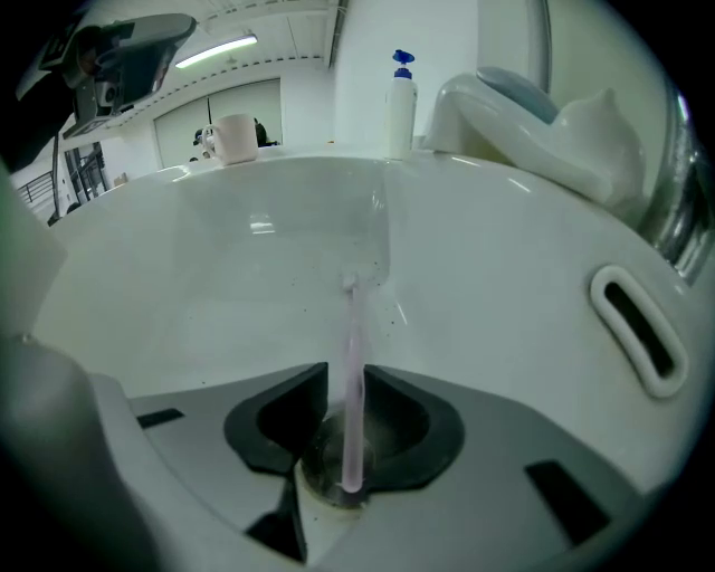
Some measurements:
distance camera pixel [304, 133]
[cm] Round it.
Roughly 277 centimeters.
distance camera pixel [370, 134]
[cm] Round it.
Roughly 68 centimeters.
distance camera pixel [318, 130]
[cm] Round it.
Roughly 271 centimeters.
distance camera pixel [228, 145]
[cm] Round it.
Roughly 22 centimeters.
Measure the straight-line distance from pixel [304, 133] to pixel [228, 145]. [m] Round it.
Approximately 3.91 meters.
